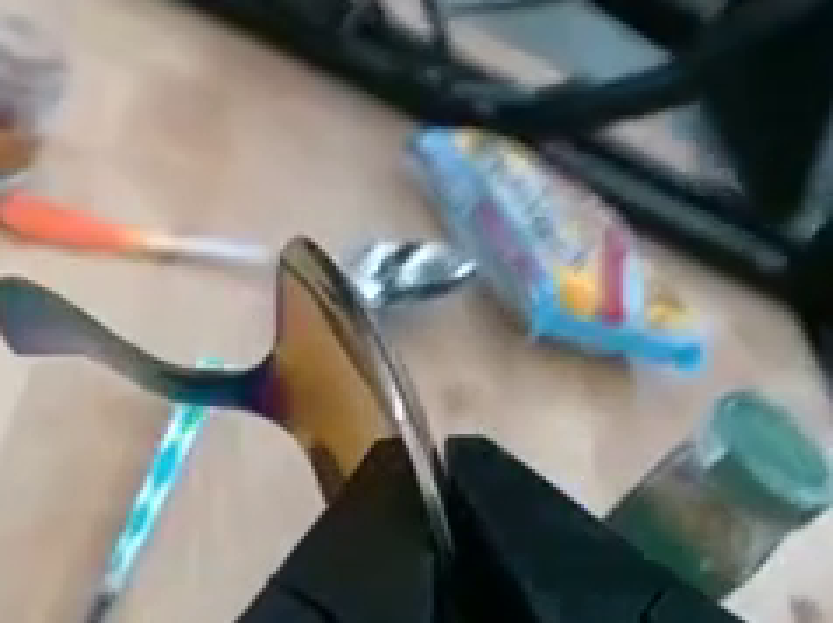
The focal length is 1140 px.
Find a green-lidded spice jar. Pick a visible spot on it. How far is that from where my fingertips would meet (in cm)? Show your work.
Where the fingertips would meet: at (422, 475), depth ≈ 11.0 cm
Green-lidded spice jar: at (740, 488), depth ≈ 33.0 cm
Ahead = object depth - fingertip depth = 33.0 - 11.0 = 22.0 cm
Right of the fingertips ≈ 11.4 cm
Down from the fingertips ≈ 4.3 cm
Distance = sqrt(ahead^2 + right^2 + down^2) = sqrt(22.0^2 + 11.4^2 + 4.3^2) = 25.1 cm
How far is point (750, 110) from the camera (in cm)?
15.7
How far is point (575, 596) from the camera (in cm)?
7.2
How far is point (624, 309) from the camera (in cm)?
51.7
